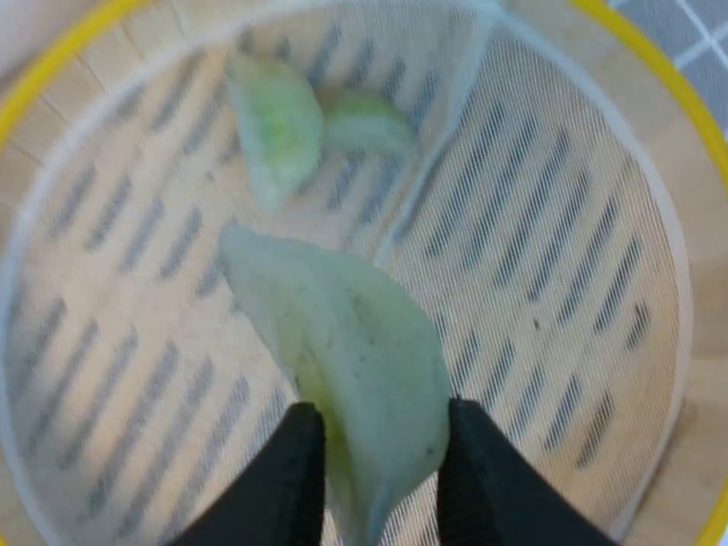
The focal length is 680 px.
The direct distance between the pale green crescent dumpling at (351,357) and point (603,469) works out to 17.5 centimetres.
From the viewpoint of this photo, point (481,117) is 26.1 centimetres away.
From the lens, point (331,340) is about 11.2 centimetres away.
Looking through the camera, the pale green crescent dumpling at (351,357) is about 11.0 centimetres away.
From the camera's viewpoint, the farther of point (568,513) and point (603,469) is point (603,469).
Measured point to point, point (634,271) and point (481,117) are 8.2 centimetres apart.
